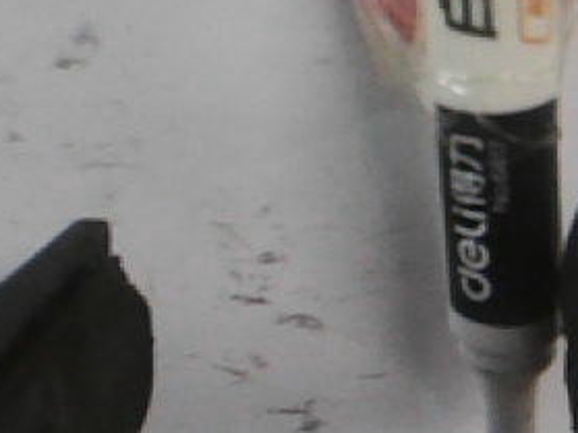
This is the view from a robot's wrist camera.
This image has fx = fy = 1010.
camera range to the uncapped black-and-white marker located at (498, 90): 113 millimetres
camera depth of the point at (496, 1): 108 millimetres
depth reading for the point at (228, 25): 136 millimetres
